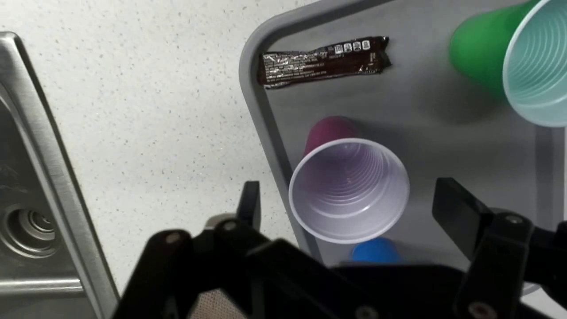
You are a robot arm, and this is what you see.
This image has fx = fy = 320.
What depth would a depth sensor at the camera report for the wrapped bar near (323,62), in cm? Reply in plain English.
Seen from the camera, the wrapped bar near (323,62) lies at a depth of 31.2 cm.
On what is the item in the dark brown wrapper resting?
On the gray tray.
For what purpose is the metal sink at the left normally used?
Washing items with water.
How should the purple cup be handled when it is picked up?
Grip it gently by the sides.
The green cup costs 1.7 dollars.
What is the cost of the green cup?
The green cup costs 1.7 dollars.
